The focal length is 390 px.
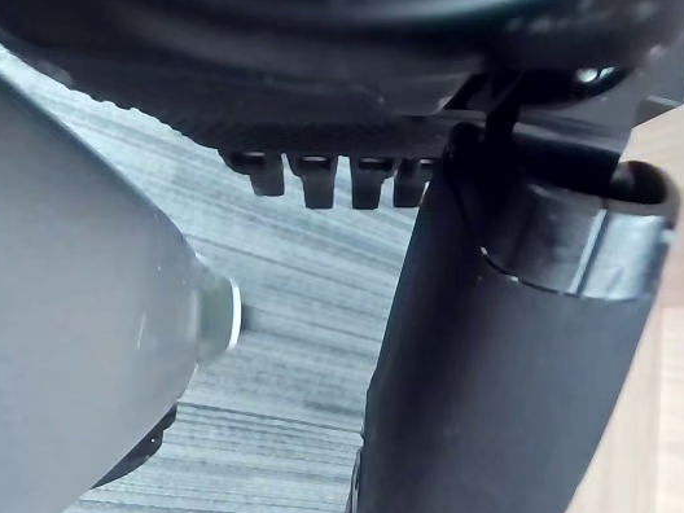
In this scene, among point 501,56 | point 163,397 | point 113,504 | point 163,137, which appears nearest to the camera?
point 501,56

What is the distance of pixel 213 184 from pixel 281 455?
0.340 metres

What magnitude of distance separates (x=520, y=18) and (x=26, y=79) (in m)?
0.576

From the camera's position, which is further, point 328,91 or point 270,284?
point 270,284

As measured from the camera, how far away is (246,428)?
1.519 feet

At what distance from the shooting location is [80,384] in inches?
3.22

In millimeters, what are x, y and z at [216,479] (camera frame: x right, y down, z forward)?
(-139, 251, 445)

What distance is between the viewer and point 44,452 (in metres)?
0.076

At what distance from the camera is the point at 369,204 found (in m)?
0.155

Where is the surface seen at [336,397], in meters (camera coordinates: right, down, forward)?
(-0.008, 0.182, 0.502)

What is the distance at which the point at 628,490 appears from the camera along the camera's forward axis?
541mm

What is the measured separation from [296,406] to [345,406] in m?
0.065

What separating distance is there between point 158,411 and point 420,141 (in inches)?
4.56

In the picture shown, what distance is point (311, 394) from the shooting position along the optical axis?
49.2 cm

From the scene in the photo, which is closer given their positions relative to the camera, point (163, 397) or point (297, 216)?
point (163, 397)

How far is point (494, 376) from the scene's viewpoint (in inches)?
1.69

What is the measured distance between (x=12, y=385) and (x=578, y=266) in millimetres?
84

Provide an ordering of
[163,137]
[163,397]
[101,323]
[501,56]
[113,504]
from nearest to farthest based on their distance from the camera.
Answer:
[501,56], [101,323], [163,397], [113,504], [163,137]

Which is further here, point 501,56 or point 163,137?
point 163,137

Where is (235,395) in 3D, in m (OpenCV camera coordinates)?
(-0.125, 0.164, 0.465)

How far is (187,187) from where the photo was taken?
0.490 m

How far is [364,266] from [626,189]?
502mm

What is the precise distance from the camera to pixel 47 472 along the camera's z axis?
7.8 cm
